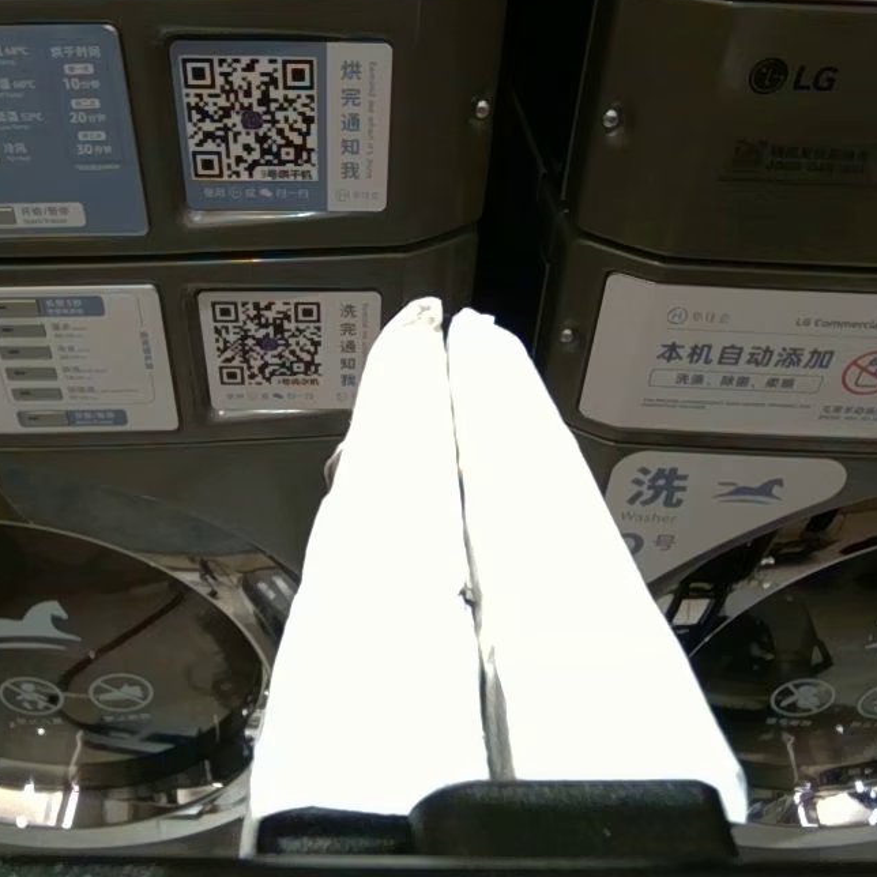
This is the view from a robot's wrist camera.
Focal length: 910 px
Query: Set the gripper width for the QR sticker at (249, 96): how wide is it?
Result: 62 mm
